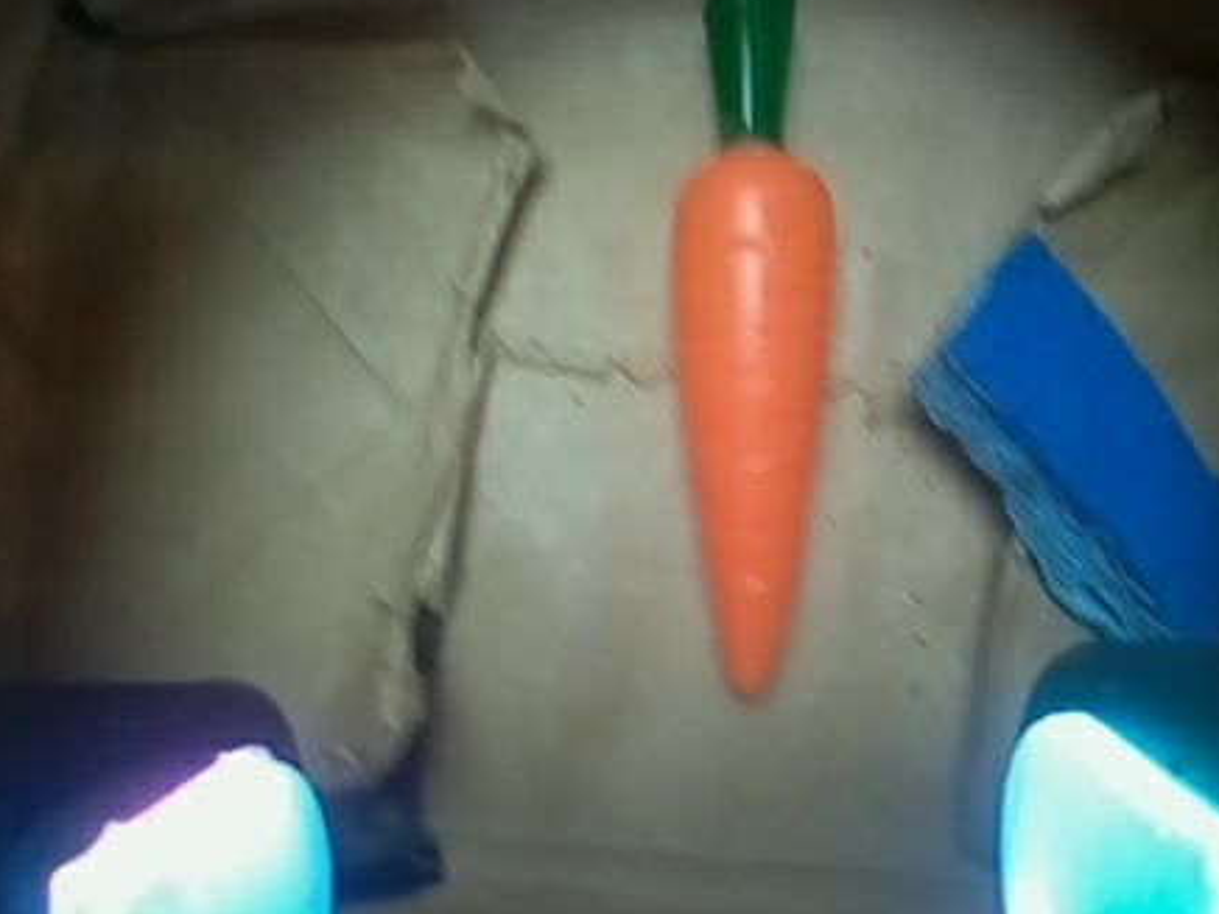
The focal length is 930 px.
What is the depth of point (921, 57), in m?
0.181
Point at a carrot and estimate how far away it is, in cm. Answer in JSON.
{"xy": [753, 373], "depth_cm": 15.8}
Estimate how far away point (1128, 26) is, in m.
0.175
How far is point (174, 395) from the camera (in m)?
0.183
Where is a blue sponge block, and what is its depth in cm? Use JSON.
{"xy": [1094, 443], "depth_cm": 14.7}
